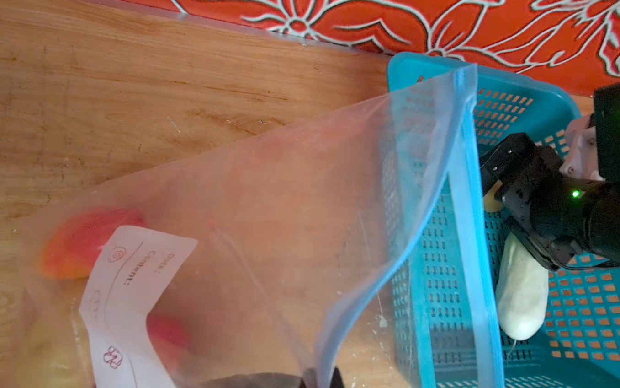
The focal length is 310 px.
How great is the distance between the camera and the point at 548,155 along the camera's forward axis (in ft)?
0.930

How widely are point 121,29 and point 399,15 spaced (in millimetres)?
374

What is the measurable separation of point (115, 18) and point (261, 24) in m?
0.187

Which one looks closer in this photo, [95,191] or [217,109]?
[95,191]

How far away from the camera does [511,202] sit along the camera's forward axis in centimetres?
28.7

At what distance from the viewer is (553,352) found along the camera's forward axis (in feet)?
1.155

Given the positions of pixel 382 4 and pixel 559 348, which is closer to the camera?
pixel 559 348

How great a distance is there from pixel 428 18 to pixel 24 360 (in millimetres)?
592

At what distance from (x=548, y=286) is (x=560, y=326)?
0.053 m

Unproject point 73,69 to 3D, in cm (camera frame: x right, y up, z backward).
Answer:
(-26.9, 13.1, -36.4)

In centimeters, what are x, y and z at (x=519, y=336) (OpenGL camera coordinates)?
(23.5, -14.9, -33.2)

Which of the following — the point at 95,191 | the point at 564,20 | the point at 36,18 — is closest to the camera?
the point at 95,191

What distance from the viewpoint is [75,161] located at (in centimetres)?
32.7

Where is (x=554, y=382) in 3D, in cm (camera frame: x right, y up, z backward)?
(27.0, -19.5, -32.3)

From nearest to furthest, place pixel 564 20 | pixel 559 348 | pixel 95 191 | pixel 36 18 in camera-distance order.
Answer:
pixel 95 191 < pixel 559 348 < pixel 36 18 < pixel 564 20

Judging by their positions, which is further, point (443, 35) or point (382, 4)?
point (443, 35)

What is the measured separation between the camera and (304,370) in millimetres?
84

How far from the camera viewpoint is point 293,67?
0.440m

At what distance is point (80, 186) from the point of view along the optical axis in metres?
0.319

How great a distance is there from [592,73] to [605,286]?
0.432 metres

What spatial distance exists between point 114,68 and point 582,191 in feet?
1.611

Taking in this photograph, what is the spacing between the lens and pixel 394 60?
33.6 centimetres

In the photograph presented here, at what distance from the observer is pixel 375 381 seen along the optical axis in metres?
0.312
